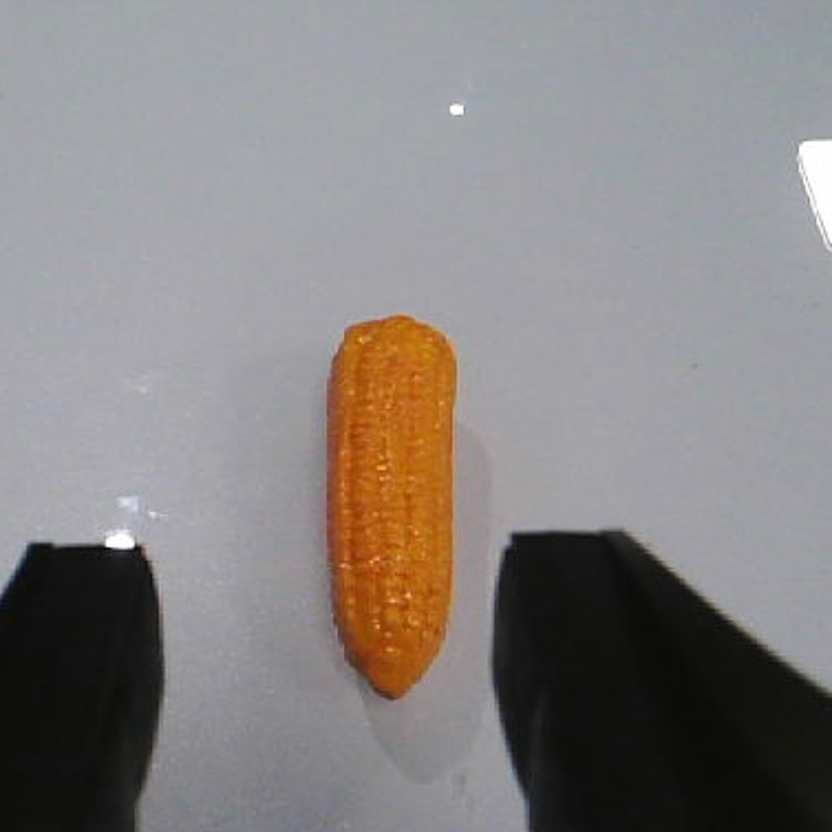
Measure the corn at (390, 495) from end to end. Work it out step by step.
Physical span ≈ 13.2 cm
Endpoints: (386, 696), (394, 316)
Apparent span = sqrt((394 - 386)^2 + (696 - 316)^2) = 380 px
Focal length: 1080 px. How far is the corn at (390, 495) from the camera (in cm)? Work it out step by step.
Distance = focal length * physical span / apparent span = 1080 * 13.2 / 380 = 37.5 cm
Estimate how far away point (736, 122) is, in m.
0.519
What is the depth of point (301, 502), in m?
0.393
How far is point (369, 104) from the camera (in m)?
0.544
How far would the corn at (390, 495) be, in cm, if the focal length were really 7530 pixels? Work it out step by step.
Distance = focal length * physical span / apparent span = 7530 * 13.2 / 380 = 261.6 cm
